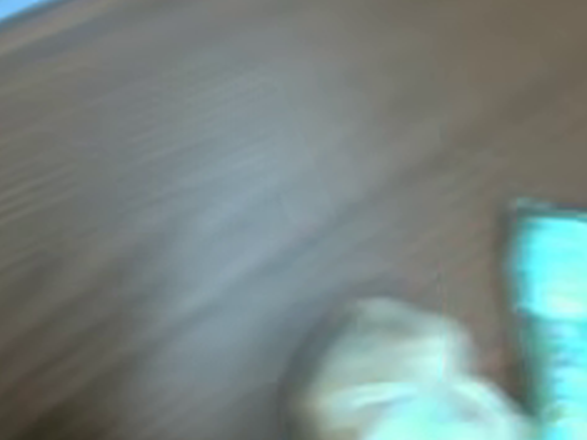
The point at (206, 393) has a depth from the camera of 34.7 centimeters.
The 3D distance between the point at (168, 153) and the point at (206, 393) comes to 10.5 centimeters.
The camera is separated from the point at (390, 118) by 37.6 centimeters.
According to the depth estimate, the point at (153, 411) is 34.3 centimeters from the camera.
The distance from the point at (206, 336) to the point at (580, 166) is 19.3 centimeters.
